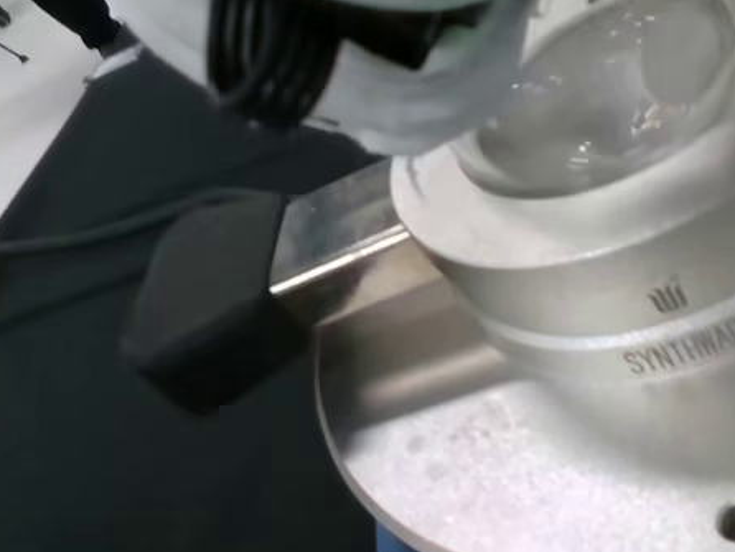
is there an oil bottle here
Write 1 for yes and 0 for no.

0

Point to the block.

(679, 305)

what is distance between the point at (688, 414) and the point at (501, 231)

approximately 3.7 centimetres

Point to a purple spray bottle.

No purple spray bottle in view, so I can't say.

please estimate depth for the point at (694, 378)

approximately 14.2 centimetres

